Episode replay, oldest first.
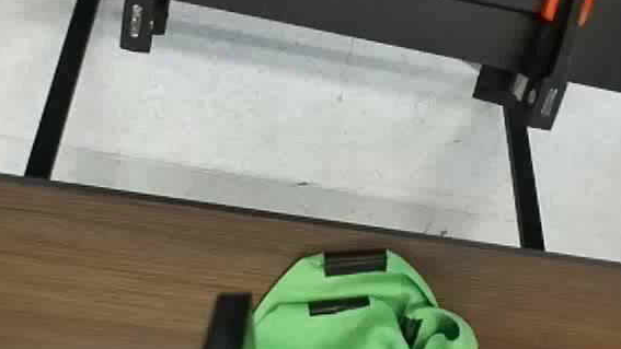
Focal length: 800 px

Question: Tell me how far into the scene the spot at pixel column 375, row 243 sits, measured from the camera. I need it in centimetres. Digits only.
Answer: 63.3

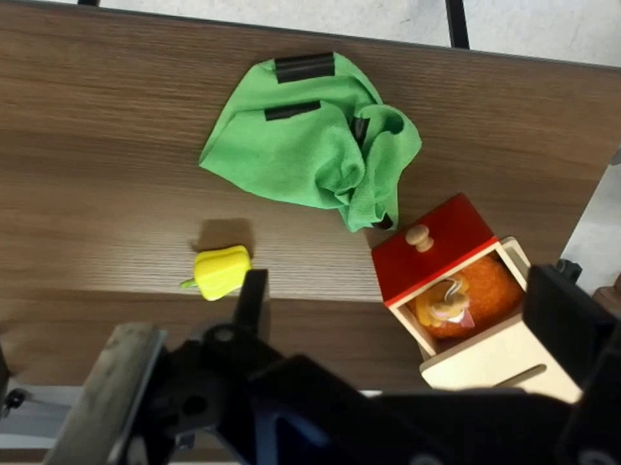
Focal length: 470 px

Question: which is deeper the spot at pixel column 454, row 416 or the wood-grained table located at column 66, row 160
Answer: wood-grained table located at column 66, row 160

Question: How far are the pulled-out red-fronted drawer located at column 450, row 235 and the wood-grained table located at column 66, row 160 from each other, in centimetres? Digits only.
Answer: 36.4

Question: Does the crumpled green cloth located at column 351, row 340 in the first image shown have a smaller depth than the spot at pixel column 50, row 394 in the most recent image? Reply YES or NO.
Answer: YES.

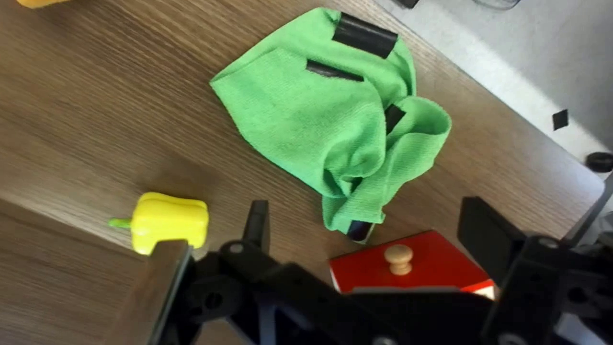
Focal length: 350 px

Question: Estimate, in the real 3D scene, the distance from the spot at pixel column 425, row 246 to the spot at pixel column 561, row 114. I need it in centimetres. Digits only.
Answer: 112.2

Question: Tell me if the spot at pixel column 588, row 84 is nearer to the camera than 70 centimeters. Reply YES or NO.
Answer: NO.

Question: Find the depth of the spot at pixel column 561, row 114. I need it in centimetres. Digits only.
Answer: 115.7

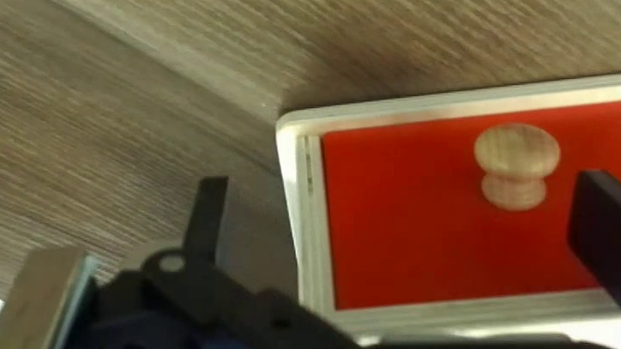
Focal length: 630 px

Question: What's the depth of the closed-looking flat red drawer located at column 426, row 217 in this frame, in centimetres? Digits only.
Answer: 19.8

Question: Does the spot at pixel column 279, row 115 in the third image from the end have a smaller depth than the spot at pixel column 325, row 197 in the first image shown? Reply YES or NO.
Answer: YES.

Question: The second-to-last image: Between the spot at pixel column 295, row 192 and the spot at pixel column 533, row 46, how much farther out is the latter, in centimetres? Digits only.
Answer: 74.1

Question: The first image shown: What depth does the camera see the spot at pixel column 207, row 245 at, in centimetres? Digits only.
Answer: 62.7

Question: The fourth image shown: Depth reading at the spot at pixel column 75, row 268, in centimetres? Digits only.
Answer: 10.9

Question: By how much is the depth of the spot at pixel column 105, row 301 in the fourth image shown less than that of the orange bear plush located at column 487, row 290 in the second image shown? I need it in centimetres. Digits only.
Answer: 34.8

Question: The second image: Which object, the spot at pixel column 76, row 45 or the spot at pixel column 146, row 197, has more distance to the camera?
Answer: spot at pixel column 146, row 197

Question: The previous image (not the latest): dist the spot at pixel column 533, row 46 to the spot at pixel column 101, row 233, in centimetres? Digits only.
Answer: 123.6

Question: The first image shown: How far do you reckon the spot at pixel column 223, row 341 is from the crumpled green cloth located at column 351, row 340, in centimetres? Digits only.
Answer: 52.3

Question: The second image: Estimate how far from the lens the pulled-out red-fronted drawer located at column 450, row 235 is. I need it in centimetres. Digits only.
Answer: 44.8

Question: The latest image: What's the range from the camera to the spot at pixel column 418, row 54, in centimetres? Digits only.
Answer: 23.8

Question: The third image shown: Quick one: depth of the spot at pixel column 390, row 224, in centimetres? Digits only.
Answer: 35.7

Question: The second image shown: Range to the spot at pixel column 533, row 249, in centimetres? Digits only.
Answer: 53.1

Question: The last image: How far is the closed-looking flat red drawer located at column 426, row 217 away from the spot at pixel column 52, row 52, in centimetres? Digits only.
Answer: 15.4

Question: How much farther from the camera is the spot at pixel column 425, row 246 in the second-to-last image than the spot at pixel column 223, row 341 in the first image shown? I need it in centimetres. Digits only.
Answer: 20.8

